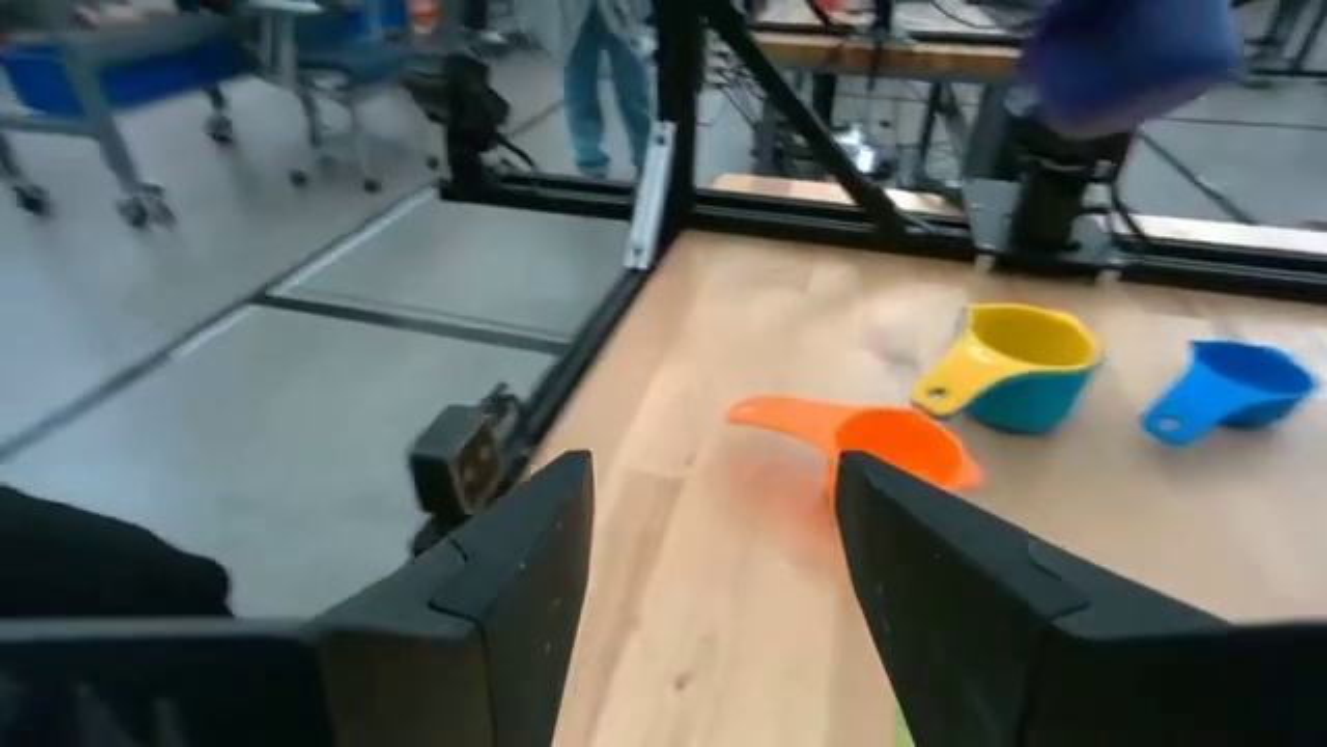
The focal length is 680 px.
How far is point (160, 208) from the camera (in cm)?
266.9
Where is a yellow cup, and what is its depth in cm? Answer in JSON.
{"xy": [1010, 374], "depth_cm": 40.4}
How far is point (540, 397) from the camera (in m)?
0.471
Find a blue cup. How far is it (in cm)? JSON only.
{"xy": [1240, 386], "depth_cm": 42.6}
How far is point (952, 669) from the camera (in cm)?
7.6
